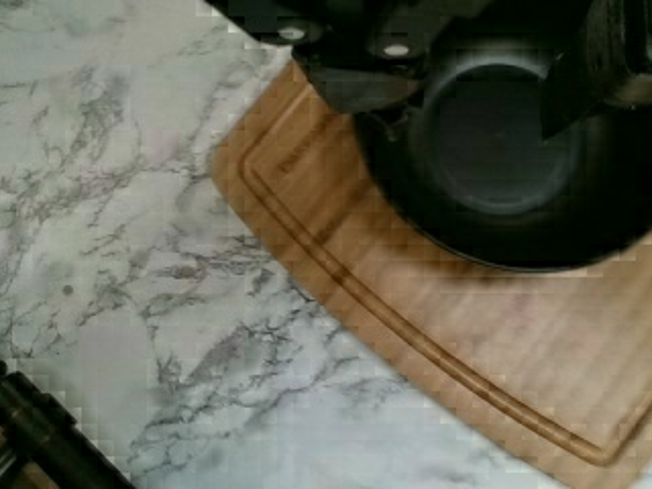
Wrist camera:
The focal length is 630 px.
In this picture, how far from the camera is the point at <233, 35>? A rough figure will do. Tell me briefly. Looks like 0.40m.
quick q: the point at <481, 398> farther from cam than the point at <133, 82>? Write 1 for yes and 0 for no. 0
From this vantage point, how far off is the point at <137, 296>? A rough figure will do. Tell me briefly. The point at <137, 296> sits about 0.38m away.
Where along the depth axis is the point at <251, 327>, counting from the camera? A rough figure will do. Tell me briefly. About 0.37m.
